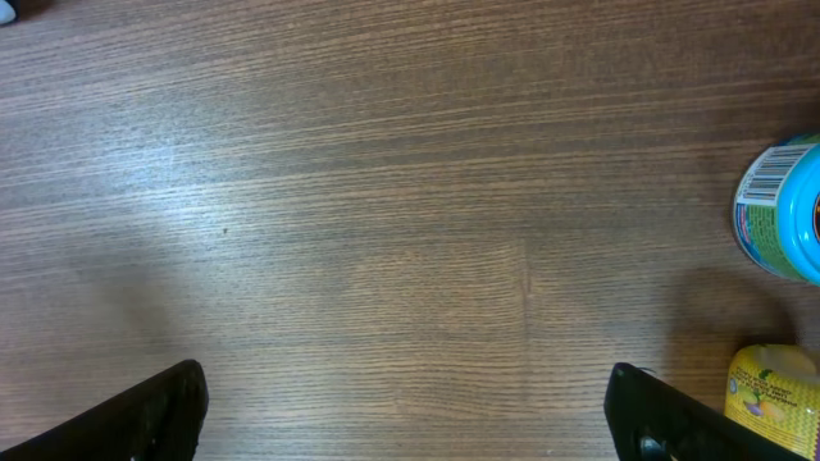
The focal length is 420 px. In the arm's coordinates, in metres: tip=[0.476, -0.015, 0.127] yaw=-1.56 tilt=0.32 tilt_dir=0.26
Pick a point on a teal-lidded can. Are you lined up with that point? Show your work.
Teal-lidded can: pixel (775, 206)
Spot straight below the gripper: (427, 264)
Gap right in the image: about 0.152 m
Gap up in the image: about 0.035 m
Image right, in the arm's axes = (cos(yaw), sin(yaw)) = (cos(-1.56), sin(-1.56)) = (0.011, -1.000)
Image up, in the arm's axes = (-sin(yaw), cos(yaw)) = (1.000, 0.011)
Move = gap right * image right + gap up * image up = 0.152 * (0.011, -1.000) + 0.035 * (1.000, 0.011) = (0.037, -0.152) m
Target = tip + move = (0.476, -0.015) + (0.037, -0.152) = (0.513, -0.167) m
Distance to move = sqrt(0.037^2 + (-0.152)^2) = 0.156 m
Lined up (within 0.02 m)? 0.156 >= 0.02, so no
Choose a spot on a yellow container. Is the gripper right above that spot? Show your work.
Yellow container: pixel (773, 392)
Spot straight below the gripper: (427, 264)
Gap right in the image: about 0.151 m
Gap up in the image: about -0.044 m
Image right, in the arm's axes = (cos(yaw), sin(yaw)) = (cos(-1.56), sin(-1.56)) = (0.011, -1.000)
Image up, in the arm's axes = (-sin(yaw), cos(yaw)) = (1.000, 0.011)
Move = gap right * image right + gap up * image up = 0.151 * (0.011, -1.000) + (-0.044) * (1.000, 0.011) = (-0.042, -0.151) m
Target = tip + move = (0.476, -0.015) + (-0.042, -0.151) = (0.434, -0.166) m
Distance to move = sqrt((-0.042)^2 + (-0.151)^2) = 0.157 m
Lined up (within 0.02 m)? 0.157 >= 0.02, so no
